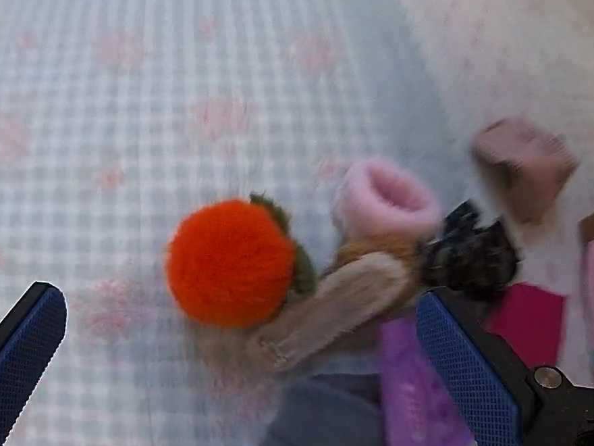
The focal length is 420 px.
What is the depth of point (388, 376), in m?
0.184
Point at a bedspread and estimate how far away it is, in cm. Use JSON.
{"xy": [39, 80], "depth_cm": 31.5}
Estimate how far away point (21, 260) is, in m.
0.251
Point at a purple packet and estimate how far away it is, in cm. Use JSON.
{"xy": [417, 421], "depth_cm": 17.5}
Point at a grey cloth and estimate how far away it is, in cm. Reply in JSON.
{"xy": [326, 439], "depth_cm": 18.0}
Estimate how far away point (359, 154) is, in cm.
31.1
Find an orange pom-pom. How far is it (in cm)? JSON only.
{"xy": [225, 260], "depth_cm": 21.3}
